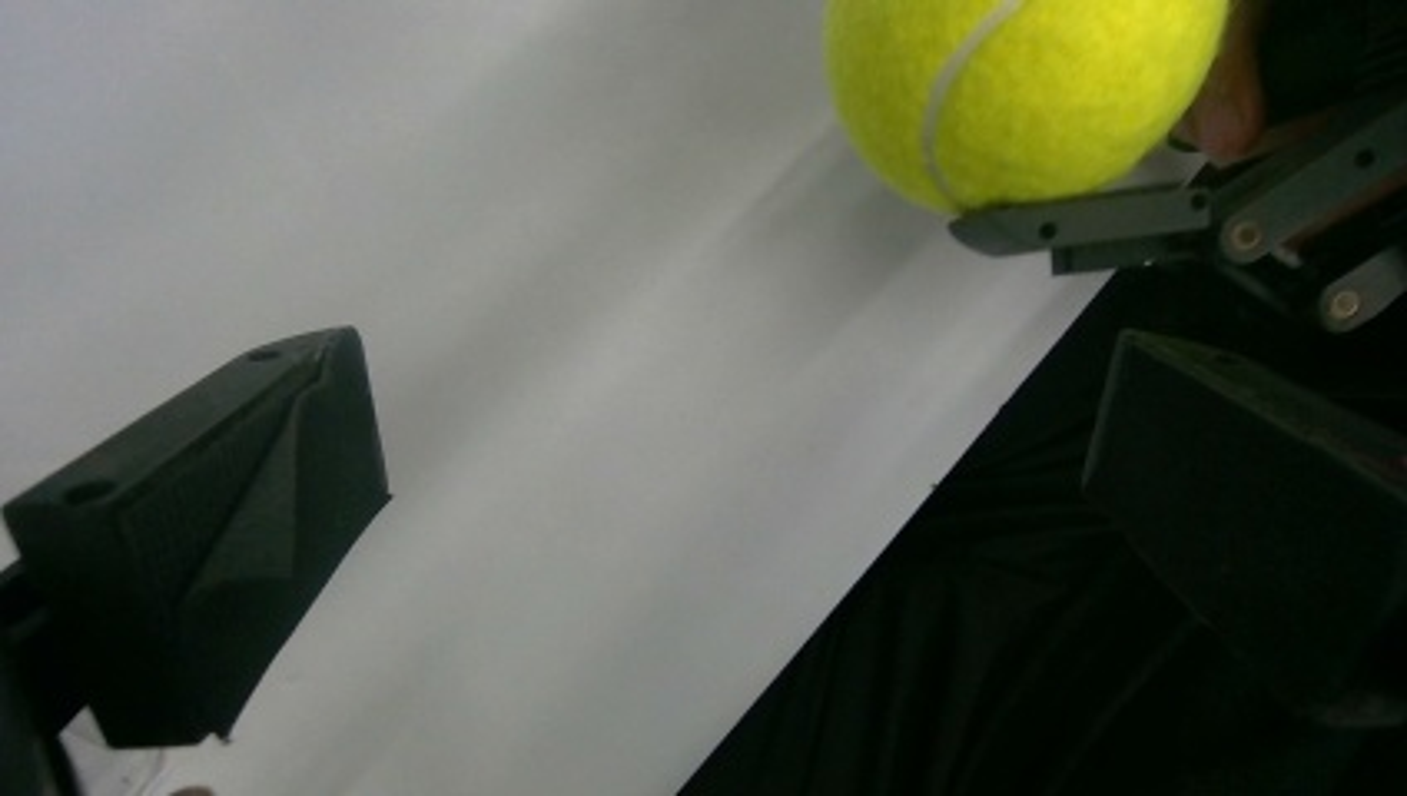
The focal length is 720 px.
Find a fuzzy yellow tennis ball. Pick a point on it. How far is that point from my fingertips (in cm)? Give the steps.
Where the fingertips would meet: at (735, 367), depth ~ 10.8 cm
Fuzzy yellow tennis ball: at (1010, 97), depth ~ 11.4 cm
Forward = object depth - fingertip depth = 11.4 - 10.8 = 0.6 cm
Right of the fingertips ~ 4.4 cm
Down from the fingertips ~ -4.3 cm
Distance = sqrt(forward**2 + right**2 + down**2) = sqrt(0.6**2 + 4.4**2 + (-4.3)**2) = 6.2 cm
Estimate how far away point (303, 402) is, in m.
0.070
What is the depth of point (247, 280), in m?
0.170
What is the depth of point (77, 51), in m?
0.155
